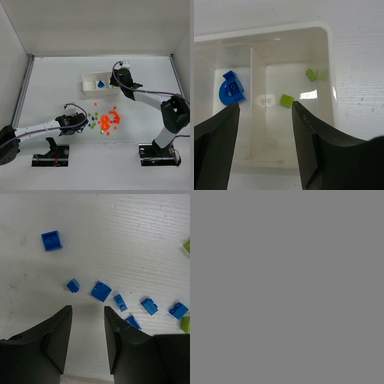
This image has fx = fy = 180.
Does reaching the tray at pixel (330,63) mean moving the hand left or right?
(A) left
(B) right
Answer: B
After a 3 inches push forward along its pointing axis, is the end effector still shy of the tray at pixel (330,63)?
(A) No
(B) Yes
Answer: A
